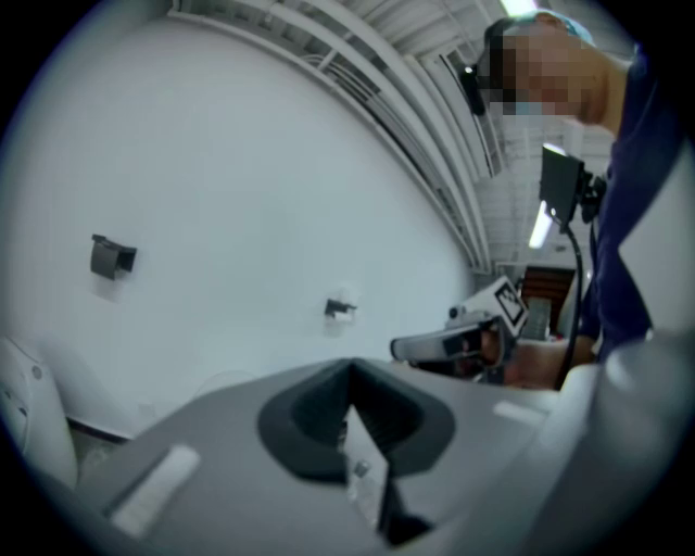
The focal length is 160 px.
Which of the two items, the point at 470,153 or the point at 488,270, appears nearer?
the point at 470,153

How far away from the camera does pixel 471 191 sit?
4.530ft

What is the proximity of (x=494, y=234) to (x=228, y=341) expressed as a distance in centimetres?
380.9

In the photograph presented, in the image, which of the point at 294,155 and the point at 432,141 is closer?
the point at 294,155

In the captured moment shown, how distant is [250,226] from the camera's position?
0.654 m

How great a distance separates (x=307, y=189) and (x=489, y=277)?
4.989 m

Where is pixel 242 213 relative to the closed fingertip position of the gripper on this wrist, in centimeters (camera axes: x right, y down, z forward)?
(-47.5, -34.0, 51.5)

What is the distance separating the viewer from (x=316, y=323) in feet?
2.974

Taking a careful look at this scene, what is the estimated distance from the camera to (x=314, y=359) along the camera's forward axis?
0.906m

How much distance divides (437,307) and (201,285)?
7.882 ft

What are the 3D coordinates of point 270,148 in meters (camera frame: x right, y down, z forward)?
(-0.391, -0.658, 0.655)

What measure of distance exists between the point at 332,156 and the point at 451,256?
2297 millimetres

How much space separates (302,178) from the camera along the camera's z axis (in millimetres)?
786

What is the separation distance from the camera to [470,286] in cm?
360.0

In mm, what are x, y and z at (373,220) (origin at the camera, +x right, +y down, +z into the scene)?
(180, -415, 1145)

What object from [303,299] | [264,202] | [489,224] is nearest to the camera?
[264,202]

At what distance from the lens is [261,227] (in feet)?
2.245

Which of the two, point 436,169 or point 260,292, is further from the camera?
point 436,169

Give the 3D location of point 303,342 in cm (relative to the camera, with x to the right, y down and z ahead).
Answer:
(-24.9, 36.1, 85.9)

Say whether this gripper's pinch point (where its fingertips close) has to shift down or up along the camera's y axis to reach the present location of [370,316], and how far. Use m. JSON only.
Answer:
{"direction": "down", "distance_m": 0.235}

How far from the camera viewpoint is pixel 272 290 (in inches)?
29.11

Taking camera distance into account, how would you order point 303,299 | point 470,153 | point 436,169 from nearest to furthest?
point 303,299 < point 470,153 < point 436,169

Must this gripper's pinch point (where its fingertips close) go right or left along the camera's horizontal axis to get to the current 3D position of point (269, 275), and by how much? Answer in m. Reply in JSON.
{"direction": "left", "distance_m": 0.377}

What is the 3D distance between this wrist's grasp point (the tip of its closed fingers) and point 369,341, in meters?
1.193

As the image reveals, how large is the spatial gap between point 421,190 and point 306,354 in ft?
6.407

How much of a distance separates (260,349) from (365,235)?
36.89 inches

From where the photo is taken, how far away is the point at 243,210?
2.053 feet
